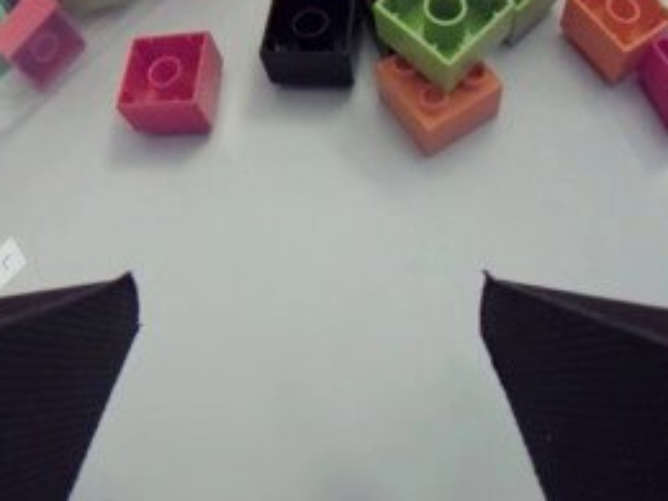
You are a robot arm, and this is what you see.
What's the range from the camera to the black brick near (x=309, y=34)?
19.2 centimetres.
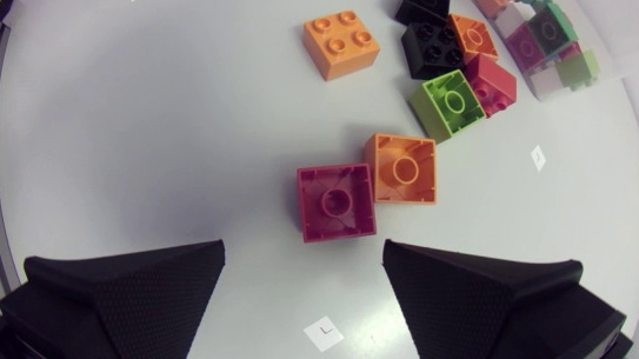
What's the range from the camera to the orange brick near (x=404, y=167)?
12.5 centimetres.
